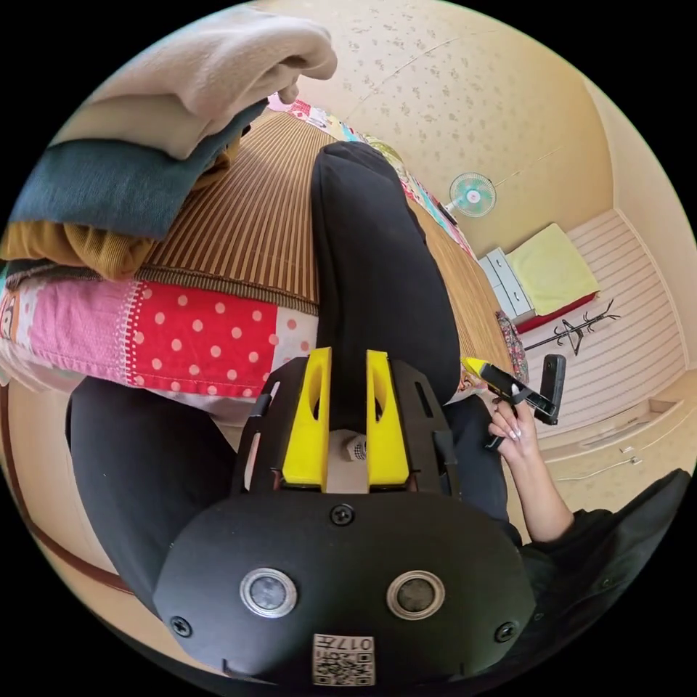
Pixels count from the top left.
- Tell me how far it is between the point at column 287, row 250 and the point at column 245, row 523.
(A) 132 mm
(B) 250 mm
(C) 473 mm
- B
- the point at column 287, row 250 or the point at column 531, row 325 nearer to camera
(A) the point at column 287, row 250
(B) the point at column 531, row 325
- A
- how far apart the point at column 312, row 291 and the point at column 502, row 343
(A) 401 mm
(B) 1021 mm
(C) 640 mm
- B
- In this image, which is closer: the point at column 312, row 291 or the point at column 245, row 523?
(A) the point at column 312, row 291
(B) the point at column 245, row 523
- B
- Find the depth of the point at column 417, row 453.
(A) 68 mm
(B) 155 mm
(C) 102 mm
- A
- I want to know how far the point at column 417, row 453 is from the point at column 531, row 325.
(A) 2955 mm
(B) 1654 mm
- A
